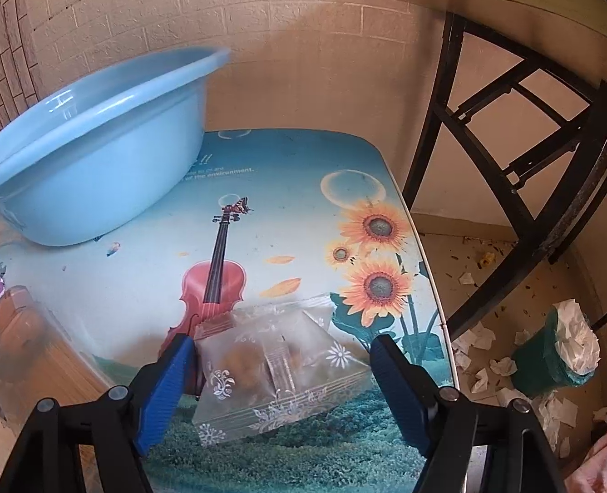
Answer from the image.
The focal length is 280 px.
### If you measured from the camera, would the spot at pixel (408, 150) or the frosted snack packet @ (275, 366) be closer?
frosted snack packet @ (275, 366)

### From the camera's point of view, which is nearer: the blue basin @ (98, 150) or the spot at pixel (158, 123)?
blue basin @ (98, 150)

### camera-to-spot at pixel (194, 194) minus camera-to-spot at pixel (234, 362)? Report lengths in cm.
8.5

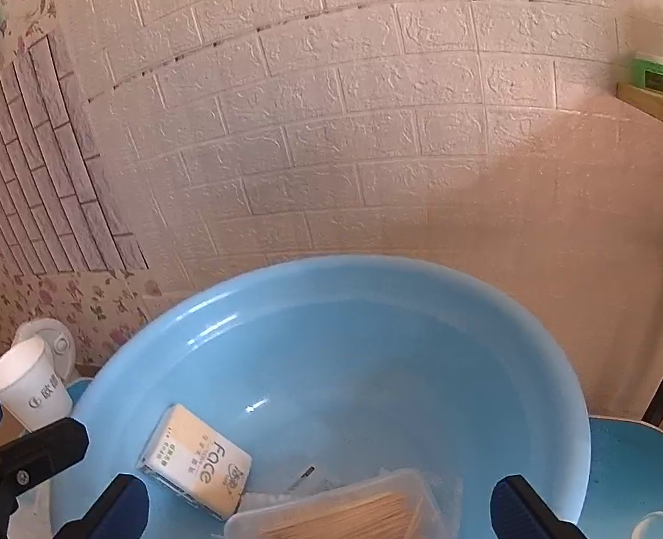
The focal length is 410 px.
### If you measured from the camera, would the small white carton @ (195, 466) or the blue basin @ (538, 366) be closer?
blue basin

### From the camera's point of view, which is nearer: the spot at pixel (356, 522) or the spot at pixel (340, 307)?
spot at pixel (356, 522)

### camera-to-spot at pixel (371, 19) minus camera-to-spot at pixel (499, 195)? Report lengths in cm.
-8.3

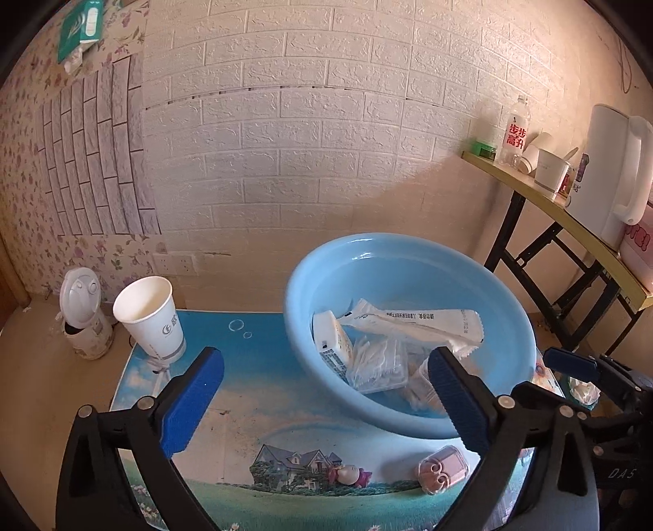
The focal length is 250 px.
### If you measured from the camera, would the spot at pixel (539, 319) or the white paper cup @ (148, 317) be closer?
white paper cup @ (148, 317)

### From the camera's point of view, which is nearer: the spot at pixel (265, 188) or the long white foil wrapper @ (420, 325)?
long white foil wrapper @ (420, 325)

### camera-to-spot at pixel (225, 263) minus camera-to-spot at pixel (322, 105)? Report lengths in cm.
27.3

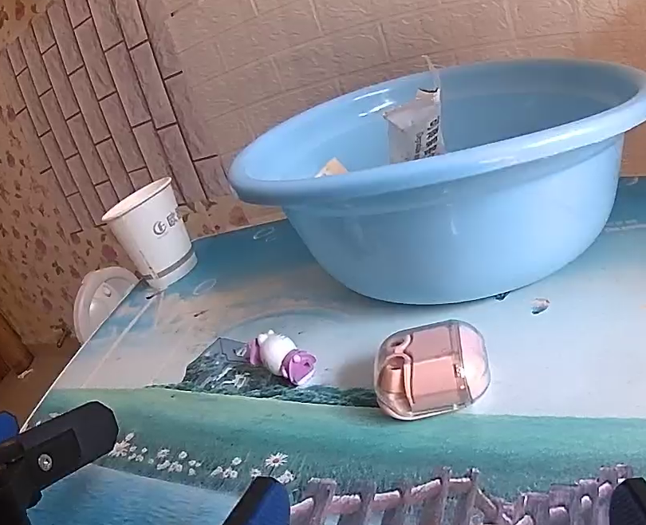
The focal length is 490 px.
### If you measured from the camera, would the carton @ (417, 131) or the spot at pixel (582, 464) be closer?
spot at pixel (582, 464)

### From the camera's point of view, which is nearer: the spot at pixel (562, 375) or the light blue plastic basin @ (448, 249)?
spot at pixel (562, 375)

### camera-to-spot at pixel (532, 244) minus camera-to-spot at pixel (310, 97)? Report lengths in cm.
-62.5

